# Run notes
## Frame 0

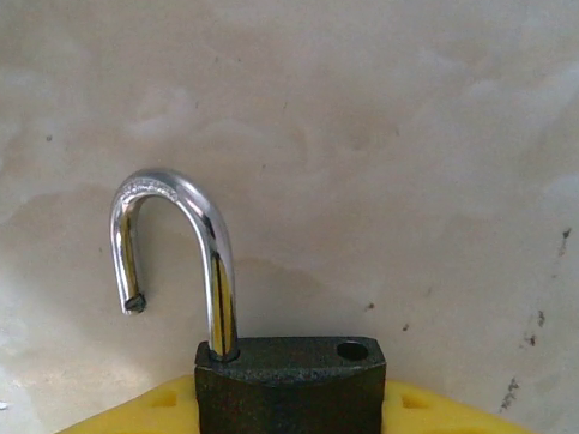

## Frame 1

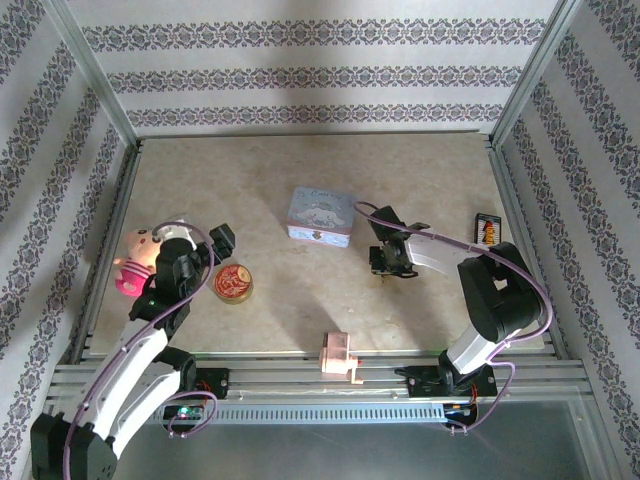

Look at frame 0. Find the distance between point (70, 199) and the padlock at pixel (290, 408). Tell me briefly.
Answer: My estimate is 5.5 cm.
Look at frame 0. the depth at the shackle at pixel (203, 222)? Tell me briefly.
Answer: Somewhere near 7.7 cm.
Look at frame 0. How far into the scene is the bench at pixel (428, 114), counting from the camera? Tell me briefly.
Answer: Around 8.3 cm.
